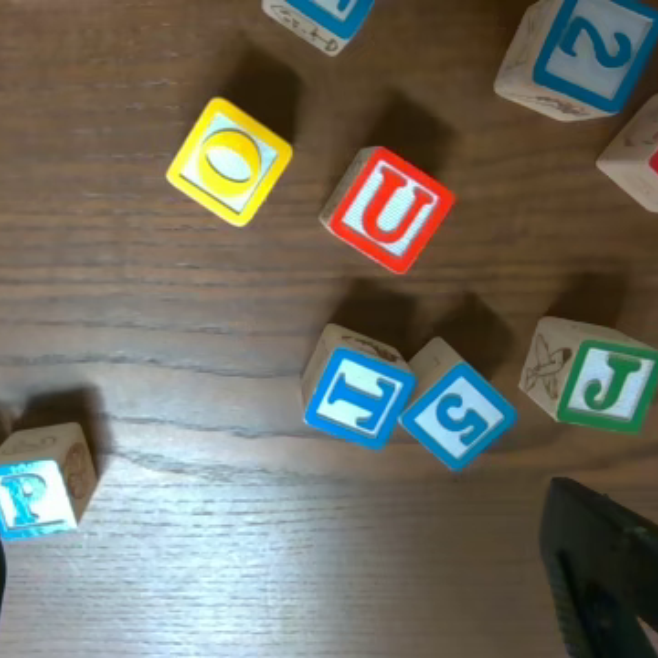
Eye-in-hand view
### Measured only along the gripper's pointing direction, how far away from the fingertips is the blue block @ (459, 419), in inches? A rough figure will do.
Approximately 4in.

